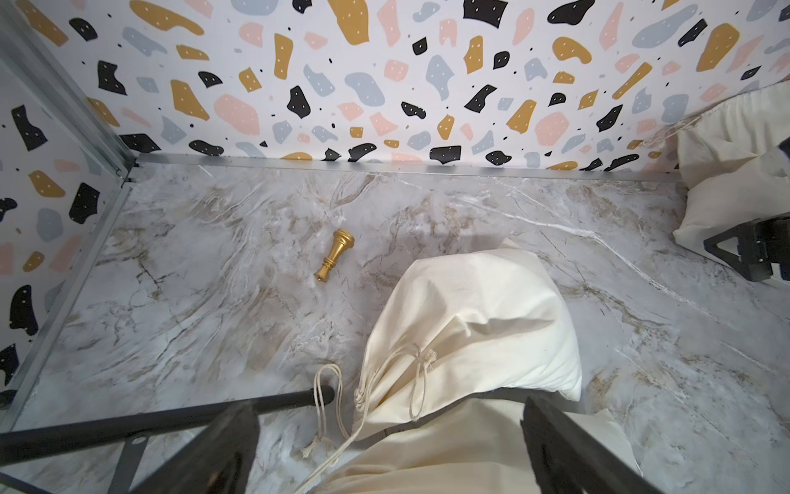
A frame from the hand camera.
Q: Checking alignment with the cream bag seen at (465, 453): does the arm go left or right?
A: right
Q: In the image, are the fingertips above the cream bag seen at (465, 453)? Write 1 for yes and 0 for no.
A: 1
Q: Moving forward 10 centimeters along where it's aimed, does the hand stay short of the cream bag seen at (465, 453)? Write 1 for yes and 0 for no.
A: 0
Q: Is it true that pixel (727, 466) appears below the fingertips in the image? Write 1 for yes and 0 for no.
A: 1
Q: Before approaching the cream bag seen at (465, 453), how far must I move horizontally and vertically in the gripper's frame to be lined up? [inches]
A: right by 2.5 inches; down by 6.0 inches
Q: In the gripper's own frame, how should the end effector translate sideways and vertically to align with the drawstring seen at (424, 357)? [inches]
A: right by 1.2 inches; down by 3.7 inches
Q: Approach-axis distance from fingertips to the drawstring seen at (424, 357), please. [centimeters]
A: 11.6 centimeters
